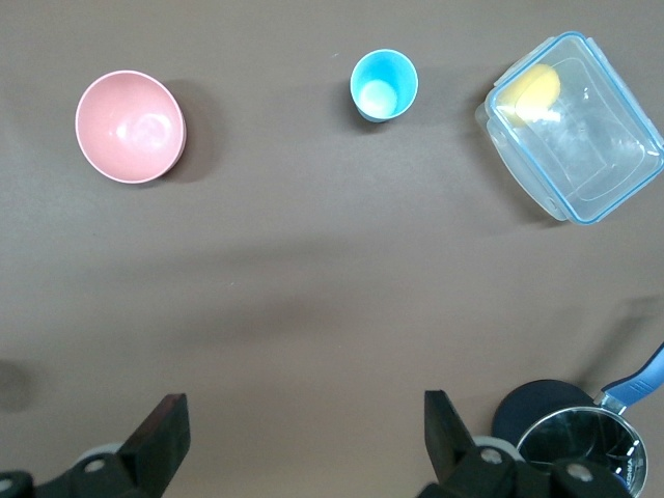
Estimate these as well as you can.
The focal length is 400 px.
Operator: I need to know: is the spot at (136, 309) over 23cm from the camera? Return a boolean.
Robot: true
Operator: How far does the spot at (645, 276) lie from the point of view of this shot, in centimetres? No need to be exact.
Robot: about 56cm
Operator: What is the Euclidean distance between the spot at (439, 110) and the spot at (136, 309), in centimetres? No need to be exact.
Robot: about 50cm
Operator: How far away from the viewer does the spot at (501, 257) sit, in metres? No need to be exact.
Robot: about 0.56m
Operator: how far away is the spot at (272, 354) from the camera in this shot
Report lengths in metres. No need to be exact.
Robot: about 0.58m
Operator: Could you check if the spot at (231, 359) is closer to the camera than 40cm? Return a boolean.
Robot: false
